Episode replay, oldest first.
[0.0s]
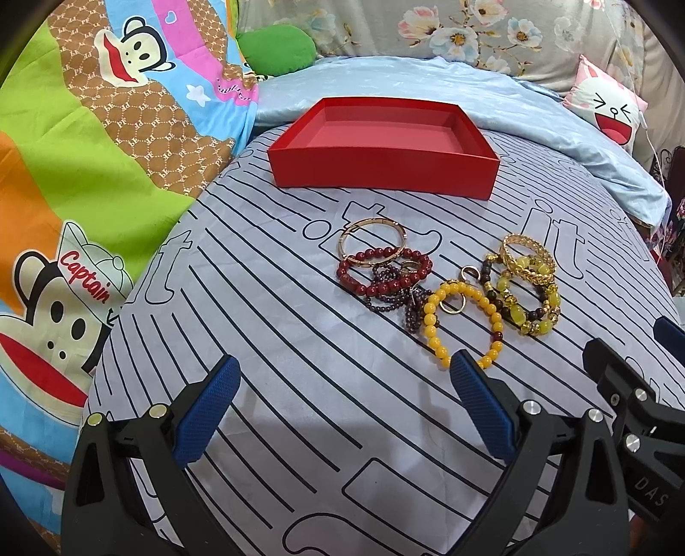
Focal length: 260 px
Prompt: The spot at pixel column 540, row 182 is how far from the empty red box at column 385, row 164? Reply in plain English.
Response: Somewhere around 9.1 inches.

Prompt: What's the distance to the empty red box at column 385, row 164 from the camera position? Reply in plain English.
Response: Close to 9.5 inches.

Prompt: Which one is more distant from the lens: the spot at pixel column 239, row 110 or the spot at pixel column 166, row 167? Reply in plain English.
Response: The spot at pixel column 239, row 110 is further.

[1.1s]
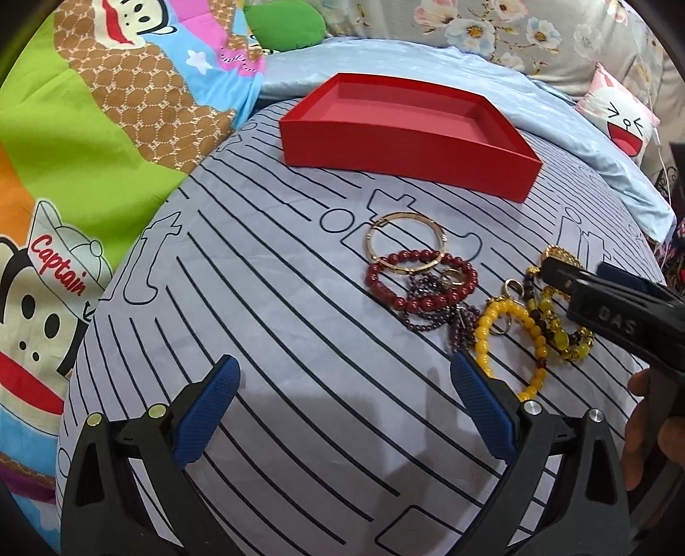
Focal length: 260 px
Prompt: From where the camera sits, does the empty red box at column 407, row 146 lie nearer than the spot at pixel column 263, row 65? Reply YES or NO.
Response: YES

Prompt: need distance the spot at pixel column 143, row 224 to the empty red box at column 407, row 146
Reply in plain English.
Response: I'd say 10.9 inches.

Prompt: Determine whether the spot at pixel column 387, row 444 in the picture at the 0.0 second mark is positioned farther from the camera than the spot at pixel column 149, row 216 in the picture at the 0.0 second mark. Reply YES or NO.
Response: NO

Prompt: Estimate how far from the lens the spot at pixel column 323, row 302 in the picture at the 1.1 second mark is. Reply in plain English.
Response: The depth is 6.0 inches.

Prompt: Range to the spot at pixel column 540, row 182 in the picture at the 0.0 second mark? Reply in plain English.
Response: Somewhere near 10.6 inches.

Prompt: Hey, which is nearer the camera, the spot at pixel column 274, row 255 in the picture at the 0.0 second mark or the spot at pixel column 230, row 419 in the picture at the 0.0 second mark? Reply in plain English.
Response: Should be the spot at pixel column 230, row 419 in the picture at the 0.0 second mark.

